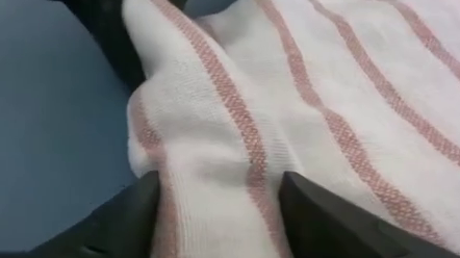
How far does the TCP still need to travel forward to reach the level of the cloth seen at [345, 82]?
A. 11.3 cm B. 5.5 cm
B
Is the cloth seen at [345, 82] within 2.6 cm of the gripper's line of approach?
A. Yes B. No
B
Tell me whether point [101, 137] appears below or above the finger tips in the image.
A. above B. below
A
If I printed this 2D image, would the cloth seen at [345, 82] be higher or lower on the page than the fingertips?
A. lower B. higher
B
